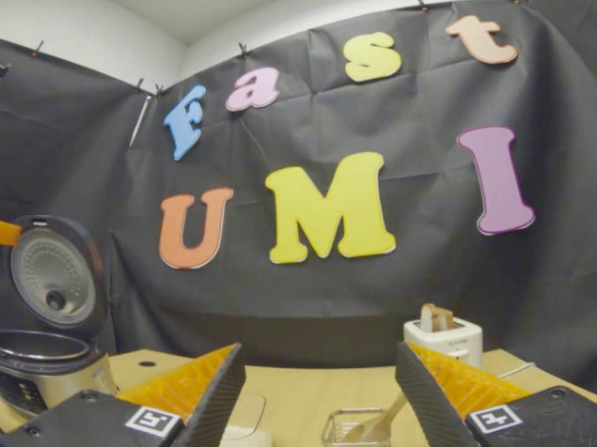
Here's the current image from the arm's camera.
> Is the wooden table @ (319,396) nearer to the camera than the white toaster @ (445,340), or the other way round? Answer in JSON.
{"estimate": "white toaster"}
> Is point (151,294) nearer to the camera than point (227,39), or the other way round? Answer in JSON.
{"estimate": "point (151,294)"}
> Is point (375,315) nearer to the camera than point (167,204), or the other way round? Answer in JSON.
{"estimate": "point (375,315)"}
> Is point (305,94) nearer to the camera than point (424,81), or the other way round? Answer in JSON.
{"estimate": "point (424,81)"}
> How far is point (206,263) from me, looking through this camera, in centimetres? Answer in JSON.
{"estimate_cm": 100.7}
